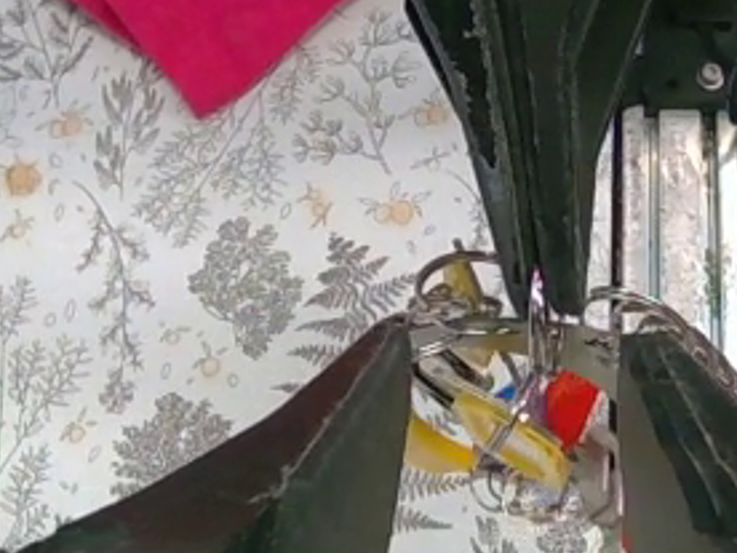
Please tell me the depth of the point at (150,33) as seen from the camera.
22.7 inches
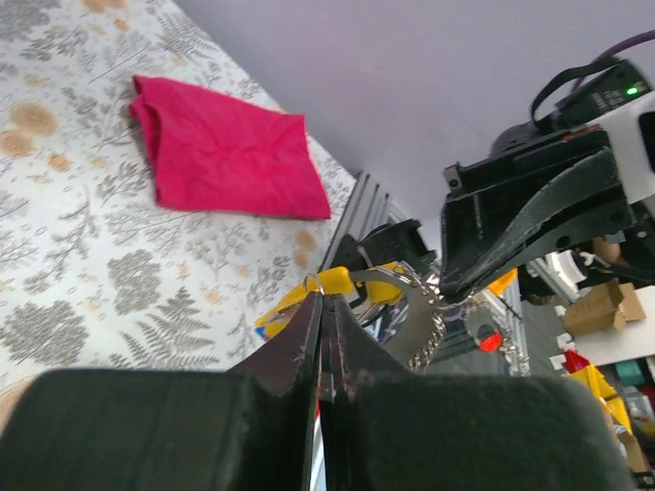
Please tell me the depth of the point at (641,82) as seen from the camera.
10.3 inches
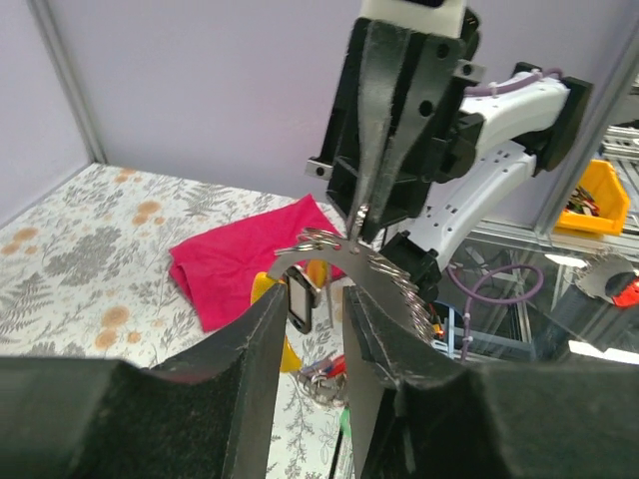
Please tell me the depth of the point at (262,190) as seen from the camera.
35.6 inches
